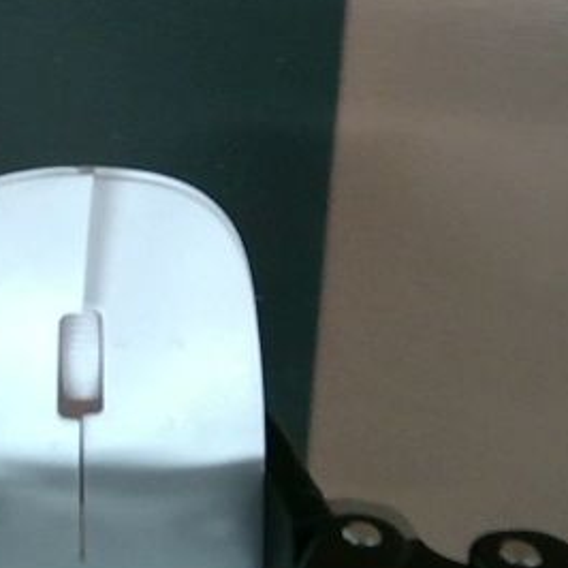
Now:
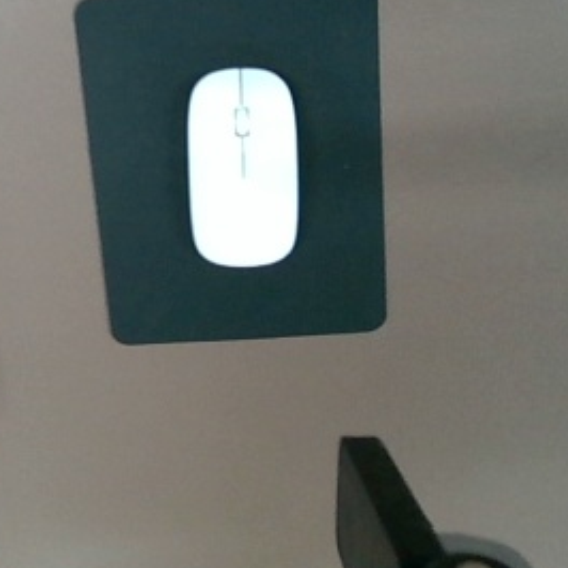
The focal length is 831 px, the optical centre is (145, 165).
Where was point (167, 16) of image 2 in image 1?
out of view
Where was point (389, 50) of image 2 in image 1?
[359, 105]
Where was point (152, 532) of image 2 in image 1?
out of view
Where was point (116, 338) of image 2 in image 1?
out of view
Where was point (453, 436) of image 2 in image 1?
out of view
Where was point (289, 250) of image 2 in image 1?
hidden
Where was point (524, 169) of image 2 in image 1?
out of view
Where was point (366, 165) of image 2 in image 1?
[292, 302]
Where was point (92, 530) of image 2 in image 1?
out of view
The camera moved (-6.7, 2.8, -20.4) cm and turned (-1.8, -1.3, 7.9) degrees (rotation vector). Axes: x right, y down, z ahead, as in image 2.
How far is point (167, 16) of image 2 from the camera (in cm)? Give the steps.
Same point in image 1: out of view, so can't triangulate
Depth by eye: about 45.2 cm
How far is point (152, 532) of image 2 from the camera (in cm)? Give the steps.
Same point in image 1: out of view, so can't triangulate
Depth by eye: about 53.4 cm
